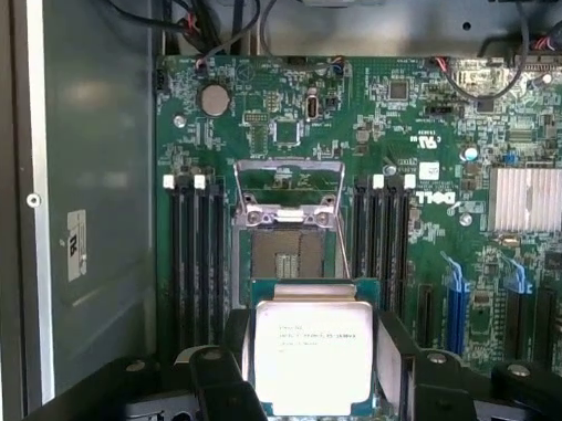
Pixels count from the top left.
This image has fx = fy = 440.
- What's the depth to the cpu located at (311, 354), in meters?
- I'd estimate 0.143 m.
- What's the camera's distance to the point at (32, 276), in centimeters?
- It's roughly 14.9 cm from the lens.
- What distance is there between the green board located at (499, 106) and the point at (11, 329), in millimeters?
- The distance is about 296 mm.
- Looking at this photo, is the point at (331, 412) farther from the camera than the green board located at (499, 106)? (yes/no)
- no
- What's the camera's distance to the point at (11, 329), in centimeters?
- Maybe 15.0 cm.
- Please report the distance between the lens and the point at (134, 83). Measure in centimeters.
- 25.8 cm.
